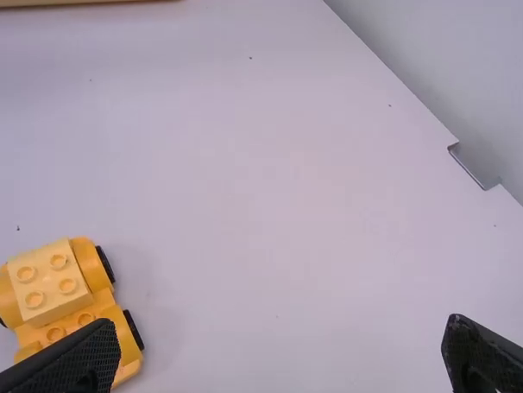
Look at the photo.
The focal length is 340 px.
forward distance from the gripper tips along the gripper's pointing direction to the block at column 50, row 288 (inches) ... 2.9
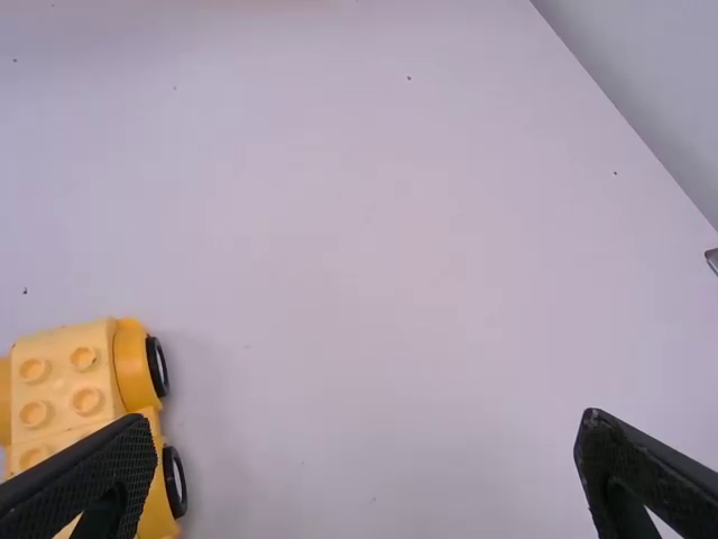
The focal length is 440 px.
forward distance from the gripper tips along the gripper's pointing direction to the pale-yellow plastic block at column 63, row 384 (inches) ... 2.1
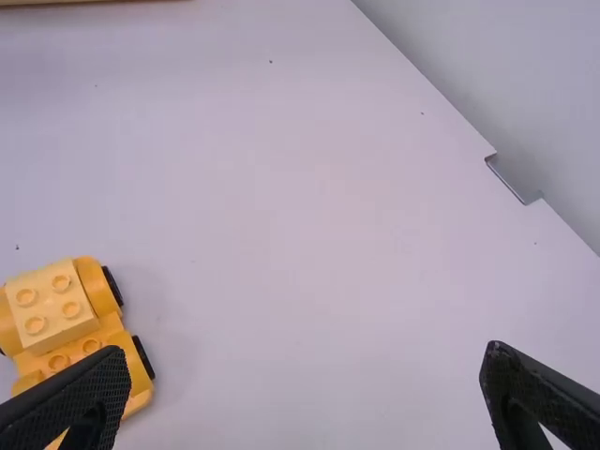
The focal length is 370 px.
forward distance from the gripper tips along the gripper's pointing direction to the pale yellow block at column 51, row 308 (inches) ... 2.9
